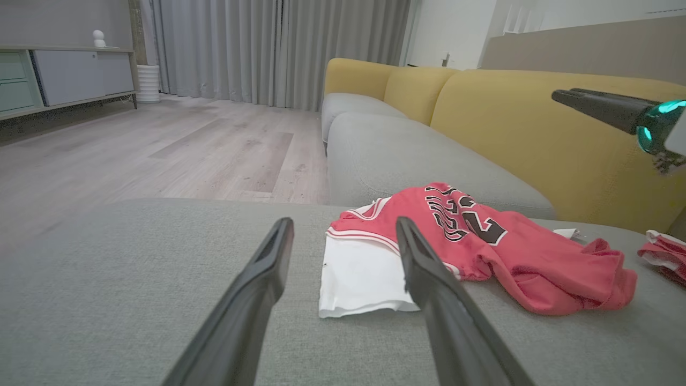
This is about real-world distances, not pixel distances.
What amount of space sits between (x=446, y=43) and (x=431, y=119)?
3.395ft

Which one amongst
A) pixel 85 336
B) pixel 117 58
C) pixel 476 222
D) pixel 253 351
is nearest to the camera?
pixel 253 351

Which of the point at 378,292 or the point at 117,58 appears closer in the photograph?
the point at 378,292

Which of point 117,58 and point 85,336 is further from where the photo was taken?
point 117,58

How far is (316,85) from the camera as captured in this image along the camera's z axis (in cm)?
343.2

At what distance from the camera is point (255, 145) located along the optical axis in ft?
6.058

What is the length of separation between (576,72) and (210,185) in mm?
1657

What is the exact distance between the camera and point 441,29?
88.56 inches

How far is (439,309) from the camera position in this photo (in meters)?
0.068

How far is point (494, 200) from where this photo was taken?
0.636 m

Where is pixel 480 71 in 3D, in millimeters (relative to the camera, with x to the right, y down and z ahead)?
(684, -665, 1276)

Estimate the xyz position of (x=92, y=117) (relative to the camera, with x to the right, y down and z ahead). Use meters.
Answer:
(-1.938, -0.686, 1.943)

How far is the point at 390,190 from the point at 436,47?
2323 mm

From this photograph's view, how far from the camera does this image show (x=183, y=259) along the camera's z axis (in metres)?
0.264

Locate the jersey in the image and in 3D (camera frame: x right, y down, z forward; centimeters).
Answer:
(482, 241), at (16.2, 4.2, 30.0)

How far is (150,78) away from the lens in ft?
8.328

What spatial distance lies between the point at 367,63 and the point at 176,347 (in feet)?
9.496

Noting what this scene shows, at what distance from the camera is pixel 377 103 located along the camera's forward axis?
2.102 meters
